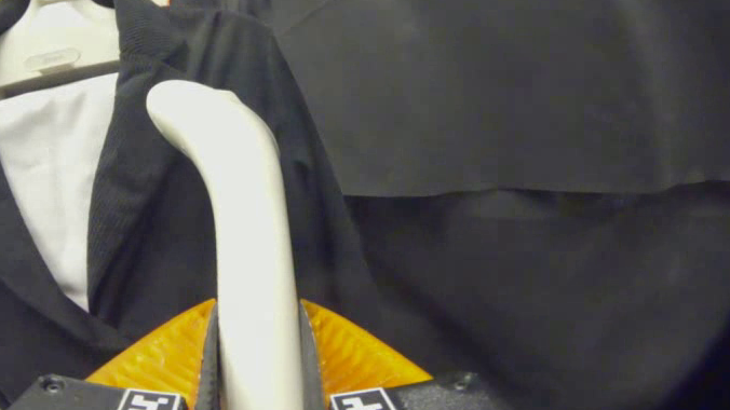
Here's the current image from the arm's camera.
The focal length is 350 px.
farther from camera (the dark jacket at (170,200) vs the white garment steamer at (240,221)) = the dark jacket
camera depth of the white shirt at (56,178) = 16.1 cm
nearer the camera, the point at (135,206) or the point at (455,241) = the point at (135,206)
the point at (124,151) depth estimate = 17.3 cm
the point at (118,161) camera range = 17.1 cm
